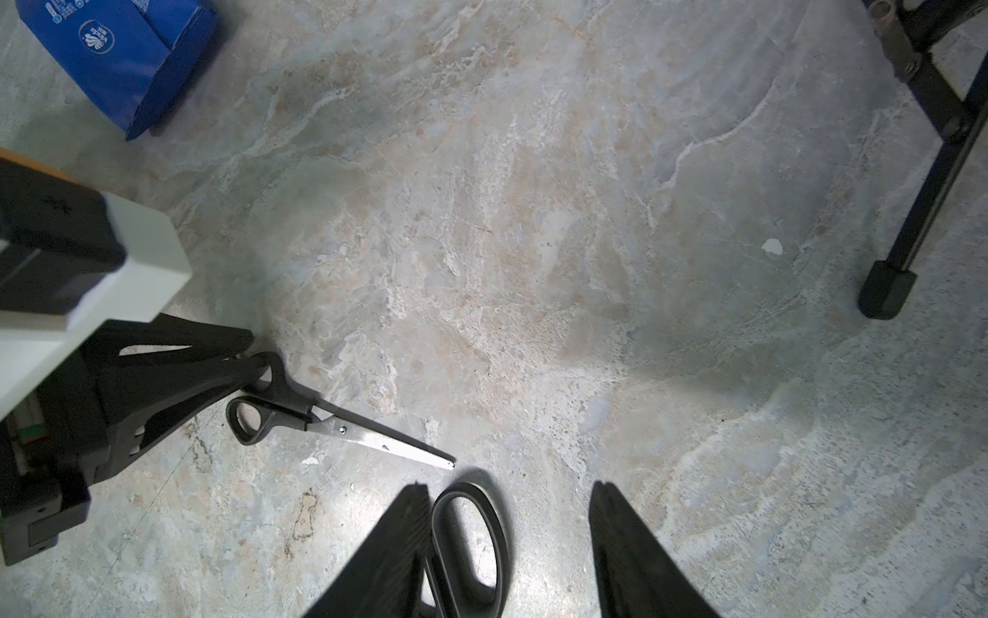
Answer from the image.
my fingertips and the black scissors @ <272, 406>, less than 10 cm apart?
No.

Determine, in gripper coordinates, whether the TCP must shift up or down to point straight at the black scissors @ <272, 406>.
Down.

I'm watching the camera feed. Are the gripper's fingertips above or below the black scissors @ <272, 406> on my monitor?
Below.

